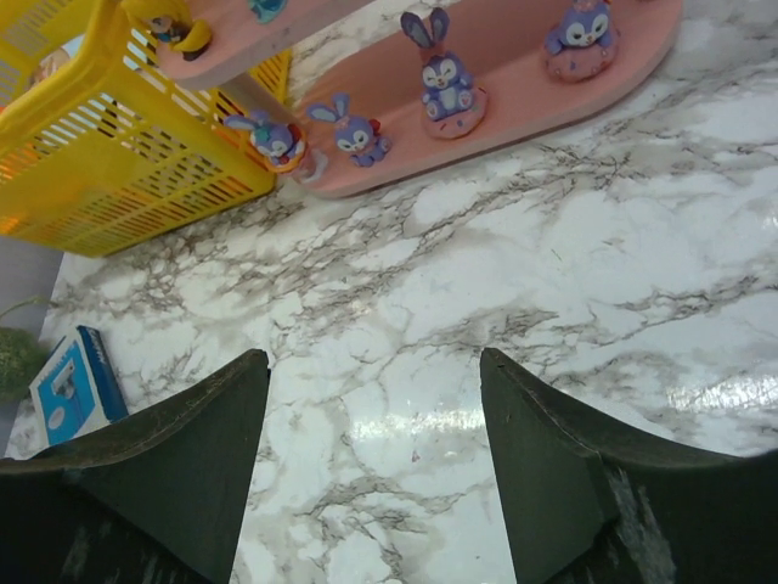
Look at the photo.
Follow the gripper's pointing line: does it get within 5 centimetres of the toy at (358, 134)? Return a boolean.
False
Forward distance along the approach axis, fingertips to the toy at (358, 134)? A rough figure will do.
About 30 centimetres.
